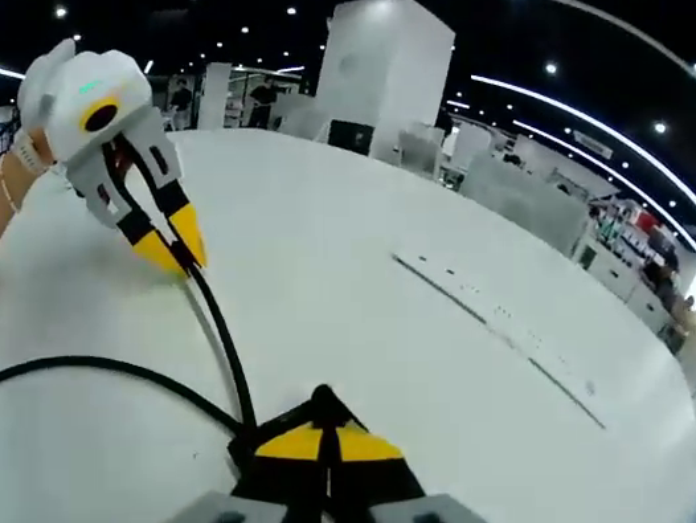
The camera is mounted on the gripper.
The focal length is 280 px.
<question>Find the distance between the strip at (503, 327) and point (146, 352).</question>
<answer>about 28.8 centimeters</answer>
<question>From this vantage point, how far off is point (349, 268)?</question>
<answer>about 26.3 centimeters</answer>
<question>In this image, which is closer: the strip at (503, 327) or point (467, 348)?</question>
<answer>point (467, 348)</answer>
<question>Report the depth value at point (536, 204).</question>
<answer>about 74.1 centimeters</answer>
